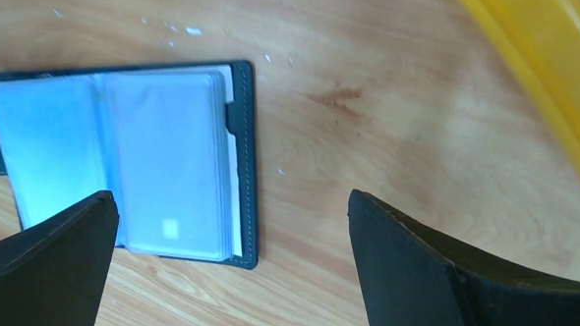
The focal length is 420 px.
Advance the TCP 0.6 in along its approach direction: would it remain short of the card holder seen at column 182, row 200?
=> yes
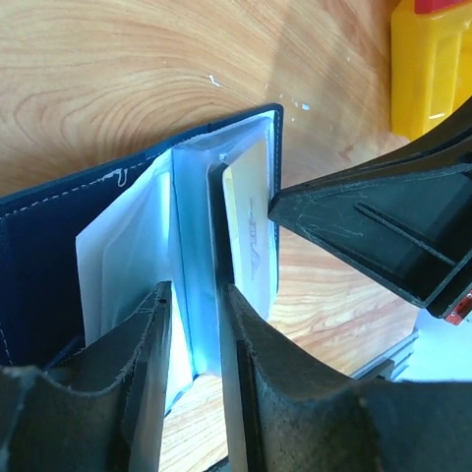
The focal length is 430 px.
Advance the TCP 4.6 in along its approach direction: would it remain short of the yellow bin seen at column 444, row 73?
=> yes
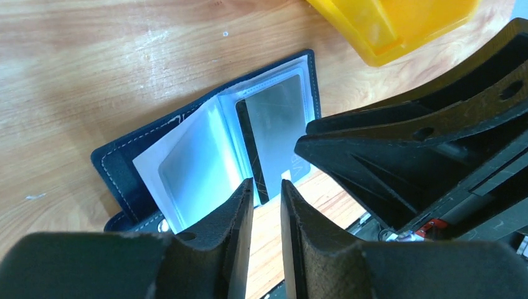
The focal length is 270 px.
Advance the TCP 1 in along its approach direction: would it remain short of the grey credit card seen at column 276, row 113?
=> yes
